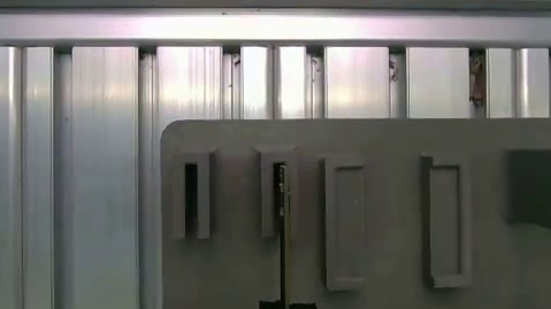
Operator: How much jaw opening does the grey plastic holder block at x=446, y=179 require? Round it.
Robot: 0.02 meters.
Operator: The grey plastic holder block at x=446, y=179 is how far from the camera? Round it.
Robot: 0.20 meters.
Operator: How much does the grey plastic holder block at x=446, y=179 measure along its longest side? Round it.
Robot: 0.06 meters.
